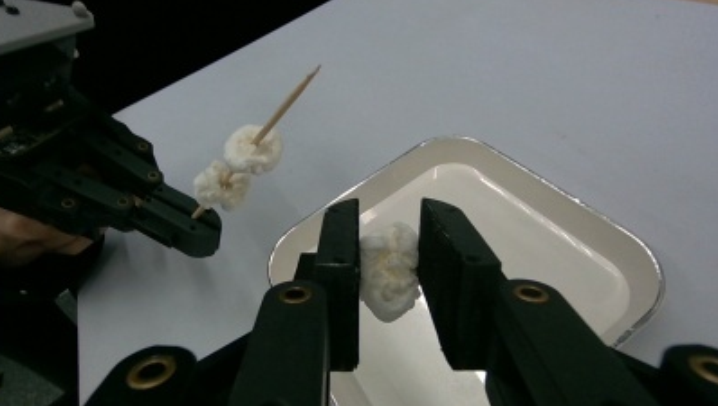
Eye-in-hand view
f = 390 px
the tray floor at (x=554, y=251) depth (from camera) (centimeters) = 19.8
closer: the point at (x=376, y=336) or the point at (x=332, y=20) = point at (x=376, y=336)
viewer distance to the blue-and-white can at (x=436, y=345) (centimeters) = not in frame
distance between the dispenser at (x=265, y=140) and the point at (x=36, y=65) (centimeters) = no dispenser visible
larger camera distance the point at (x=511, y=392) or the point at (x=552, y=219) = point at (x=552, y=219)
single white marshmallow in view = yes
